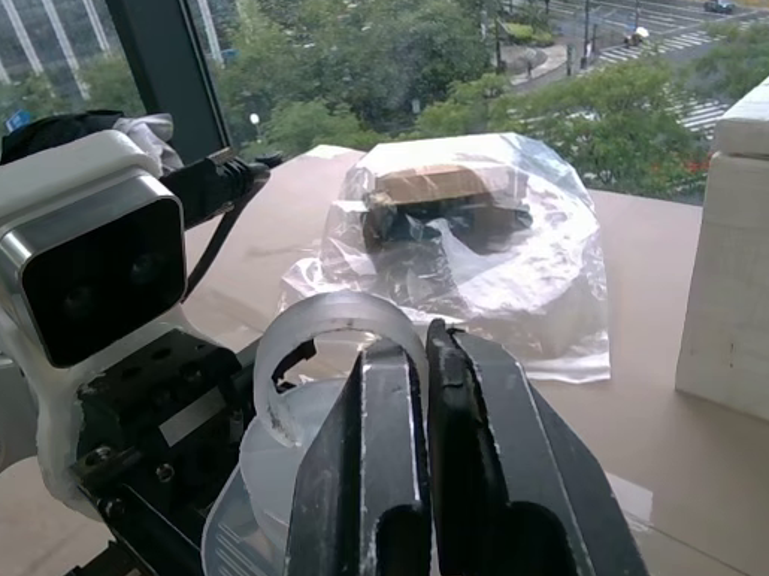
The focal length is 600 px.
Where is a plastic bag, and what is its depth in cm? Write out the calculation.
Position in the image: (472, 232)
Edge pixels: (334, 203), (606, 279)
Apparent span = √((606 - 334)² + (279 - 203)²) = 282 px
Real span ≈ 23.8 cm
Depth = focal length · real span / apparent span = 600 · 23.8 / 282 = 50.6 cm
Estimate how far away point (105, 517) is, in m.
0.144
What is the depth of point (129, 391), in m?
0.155
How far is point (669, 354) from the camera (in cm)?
37.6
